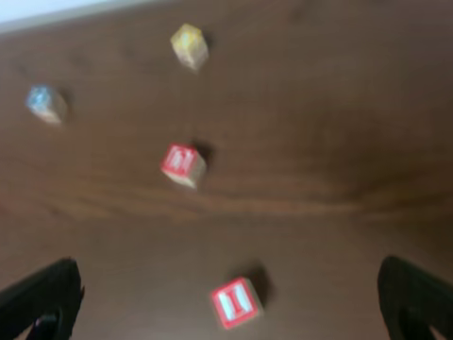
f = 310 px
How far off is the block at pixel <184, 164> from whoever took this picture? Answer: 12.1 inches
For alignment with the block at pixel <184, 164>, what lateral step should the arm take? Answer: 1.6 inches to the left
